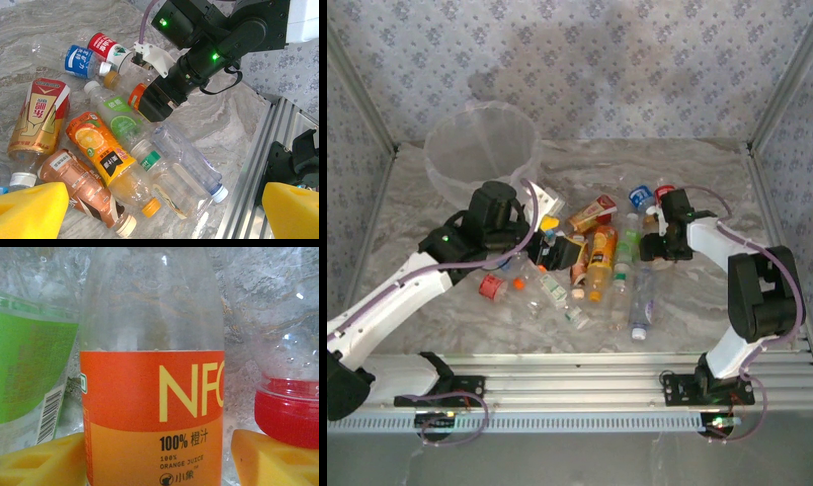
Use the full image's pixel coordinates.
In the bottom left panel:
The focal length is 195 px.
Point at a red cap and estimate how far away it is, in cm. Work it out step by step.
Location: (288, 411)
Edges: (285, 442), (289, 379)
Size in pixels = sqrt((289 - 285)^2 + (442 - 379)^2) = 63 px
Real size: about 2.4 cm
Depth = focal length * real size / size in pixels = 195 * 2.4 / 63 = 7.4 cm
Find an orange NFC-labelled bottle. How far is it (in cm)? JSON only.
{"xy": [152, 396], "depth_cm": 5.6}
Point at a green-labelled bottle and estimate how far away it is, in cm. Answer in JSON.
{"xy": [30, 366], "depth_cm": 7.4}
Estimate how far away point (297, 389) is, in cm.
7.3
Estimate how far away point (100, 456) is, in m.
0.063
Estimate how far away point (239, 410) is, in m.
0.114
